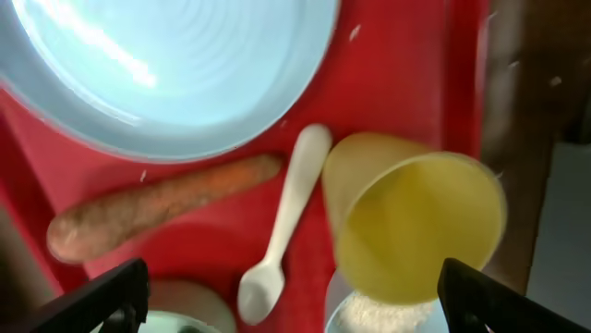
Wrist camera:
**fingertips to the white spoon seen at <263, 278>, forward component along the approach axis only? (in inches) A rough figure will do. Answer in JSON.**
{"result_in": 4}

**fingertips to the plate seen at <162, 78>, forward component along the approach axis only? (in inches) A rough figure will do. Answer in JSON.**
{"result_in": 4}

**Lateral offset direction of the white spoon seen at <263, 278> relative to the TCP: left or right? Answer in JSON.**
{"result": "left"}

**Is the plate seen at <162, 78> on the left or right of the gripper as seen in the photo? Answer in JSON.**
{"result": "left"}

